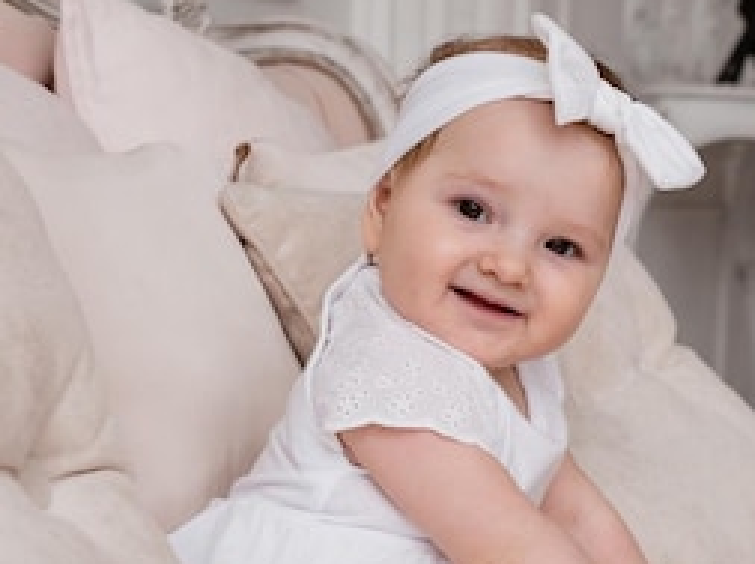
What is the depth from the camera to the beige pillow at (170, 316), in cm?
143.2
